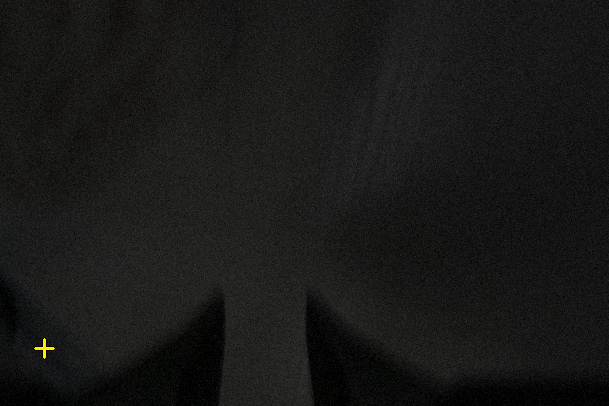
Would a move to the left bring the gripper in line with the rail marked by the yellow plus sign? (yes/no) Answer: yes
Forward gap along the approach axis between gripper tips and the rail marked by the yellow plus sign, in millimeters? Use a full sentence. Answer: In the pointing direction, the distance still to close between the jaws and the rail marked by the yellow plus sign is 128 mm.
